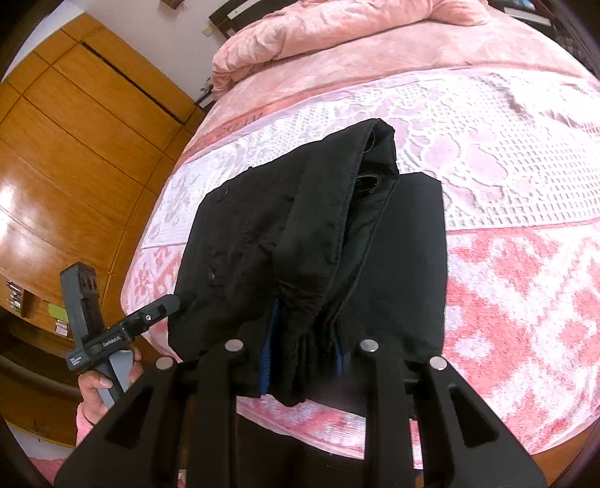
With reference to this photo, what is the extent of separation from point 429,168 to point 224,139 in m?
0.600

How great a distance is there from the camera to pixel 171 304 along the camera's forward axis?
0.215 metres

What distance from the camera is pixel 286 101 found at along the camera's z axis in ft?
1.729

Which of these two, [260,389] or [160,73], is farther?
[160,73]

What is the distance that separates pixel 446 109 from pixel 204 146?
73.3 centimetres

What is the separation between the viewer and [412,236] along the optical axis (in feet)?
0.543

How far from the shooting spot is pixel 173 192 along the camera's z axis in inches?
27.13

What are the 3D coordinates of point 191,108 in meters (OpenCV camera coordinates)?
(-1.165, -1.472, 1.928)

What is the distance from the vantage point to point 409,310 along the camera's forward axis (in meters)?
0.147

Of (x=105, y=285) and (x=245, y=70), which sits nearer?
(x=245, y=70)

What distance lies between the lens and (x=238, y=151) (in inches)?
21.07

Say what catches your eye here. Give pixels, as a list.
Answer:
- pants (270, 233)
- wooden wardrobe (75, 131)

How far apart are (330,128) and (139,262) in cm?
70.4

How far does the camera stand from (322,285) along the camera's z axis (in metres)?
0.094

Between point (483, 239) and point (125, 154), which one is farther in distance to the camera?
point (125, 154)

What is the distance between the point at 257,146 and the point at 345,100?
8.82 inches

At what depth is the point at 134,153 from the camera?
1465 mm

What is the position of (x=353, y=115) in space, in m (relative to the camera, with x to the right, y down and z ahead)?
(0.095, -0.238, 0.363)
